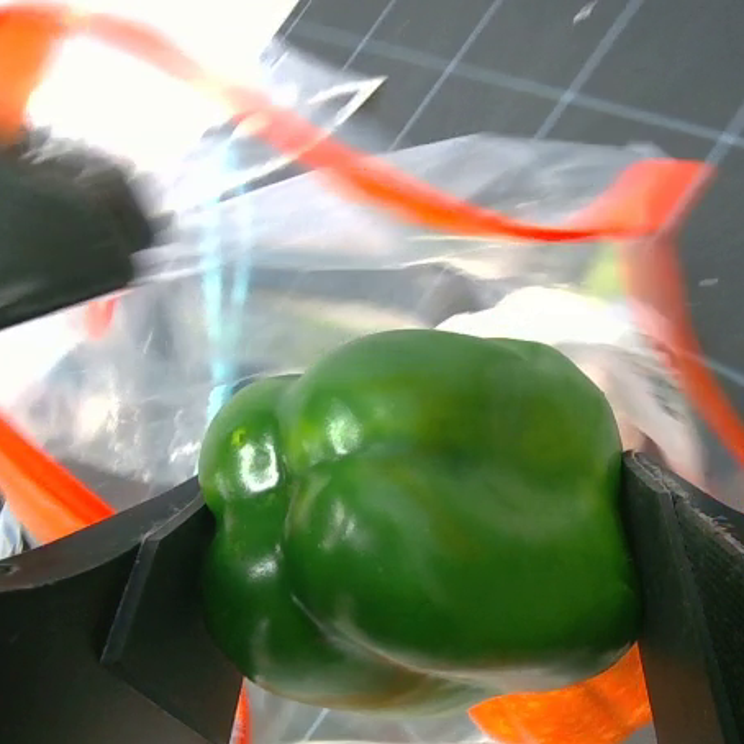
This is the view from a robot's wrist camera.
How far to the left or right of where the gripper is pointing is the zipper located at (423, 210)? Left 2.0 cm
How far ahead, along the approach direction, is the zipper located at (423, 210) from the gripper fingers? ~26.3 cm
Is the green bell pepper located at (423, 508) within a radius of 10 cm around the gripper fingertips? Yes
